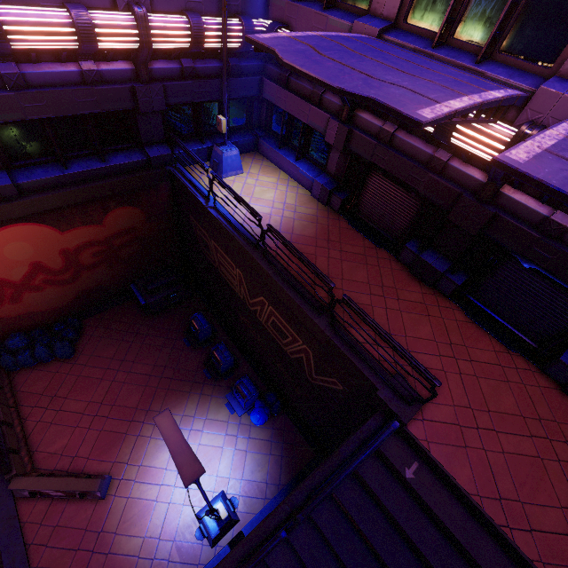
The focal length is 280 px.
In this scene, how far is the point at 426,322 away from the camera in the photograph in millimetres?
8422

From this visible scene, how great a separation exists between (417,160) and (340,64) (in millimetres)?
4554

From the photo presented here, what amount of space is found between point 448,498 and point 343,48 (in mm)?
9454

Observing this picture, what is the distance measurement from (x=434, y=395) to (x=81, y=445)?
37.6ft

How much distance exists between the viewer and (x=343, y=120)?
30.9ft

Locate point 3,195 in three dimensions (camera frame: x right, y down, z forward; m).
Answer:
(-8.43, -2.66, 8.55)

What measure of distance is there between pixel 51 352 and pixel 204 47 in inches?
497

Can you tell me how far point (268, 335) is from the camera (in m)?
10.4

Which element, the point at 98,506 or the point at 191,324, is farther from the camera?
the point at 191,324

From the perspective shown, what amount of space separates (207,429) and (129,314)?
6.54 m

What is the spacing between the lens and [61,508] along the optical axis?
8.81 metres

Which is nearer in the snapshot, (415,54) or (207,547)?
(415,54)

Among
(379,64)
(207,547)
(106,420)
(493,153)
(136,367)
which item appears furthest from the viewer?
(136,367)

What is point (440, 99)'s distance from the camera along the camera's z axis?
4312 millimetres

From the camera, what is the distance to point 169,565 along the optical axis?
27.5 ft

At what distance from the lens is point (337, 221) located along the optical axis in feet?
36.1

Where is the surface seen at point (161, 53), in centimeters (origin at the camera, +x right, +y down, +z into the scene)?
(-397, -744, 918)

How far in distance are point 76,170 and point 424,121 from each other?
1060 cm

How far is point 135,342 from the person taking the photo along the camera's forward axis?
12578mm

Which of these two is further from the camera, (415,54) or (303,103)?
(303,103)

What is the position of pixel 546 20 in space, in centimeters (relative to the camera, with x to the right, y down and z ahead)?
(530, -532, 574)

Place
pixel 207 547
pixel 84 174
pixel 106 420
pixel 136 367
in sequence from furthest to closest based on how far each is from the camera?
pixel 136 367 → pixel 106 420 → pixel 84 174 → pixel 207 547

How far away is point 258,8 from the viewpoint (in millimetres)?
9695
